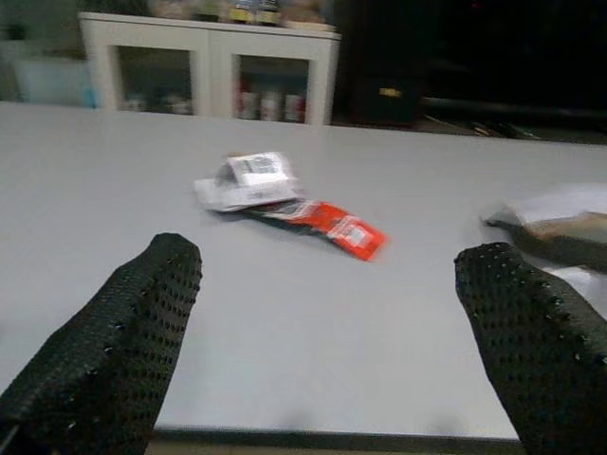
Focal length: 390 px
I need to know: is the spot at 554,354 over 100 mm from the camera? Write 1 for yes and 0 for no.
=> 0
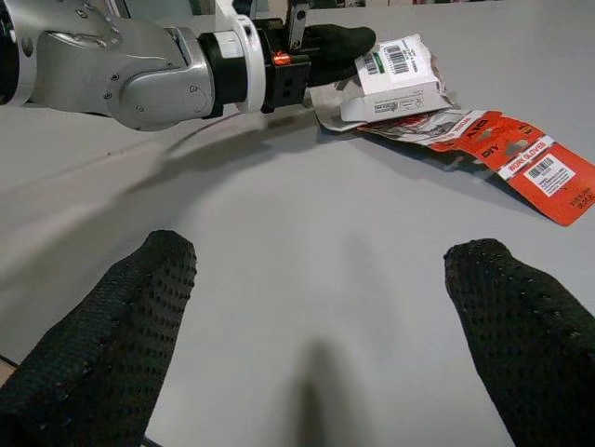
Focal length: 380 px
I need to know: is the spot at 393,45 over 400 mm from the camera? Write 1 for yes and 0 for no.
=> 0
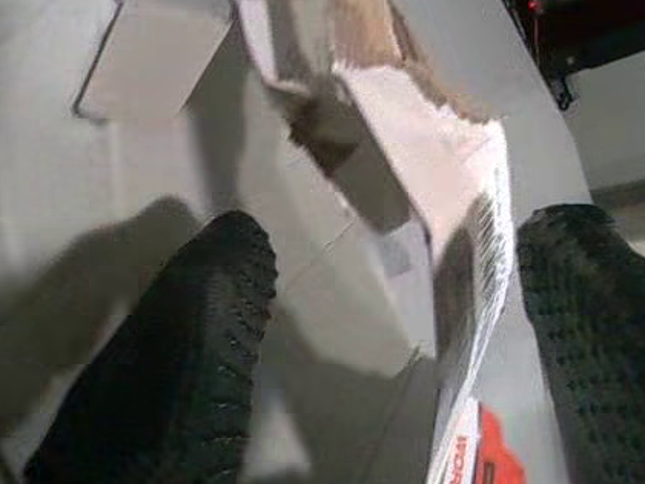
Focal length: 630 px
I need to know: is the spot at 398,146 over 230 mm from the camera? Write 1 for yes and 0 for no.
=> 0
